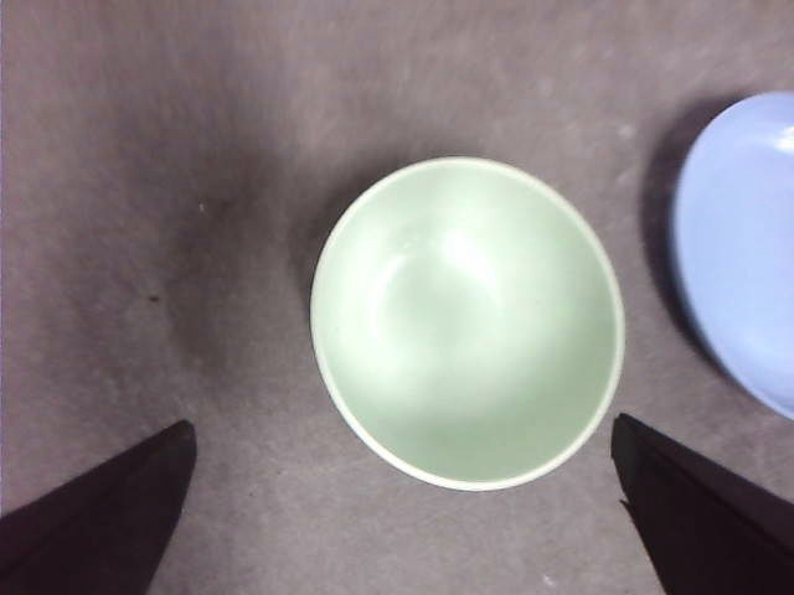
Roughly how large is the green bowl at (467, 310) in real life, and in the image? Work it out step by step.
Real size ≈ 13.7 cm
Edge pixels: (467, 158), (467, 489)
Apparent size = 489 - 158 = 331 px
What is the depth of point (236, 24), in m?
0.284
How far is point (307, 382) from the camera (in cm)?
26.3
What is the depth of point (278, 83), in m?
0.284
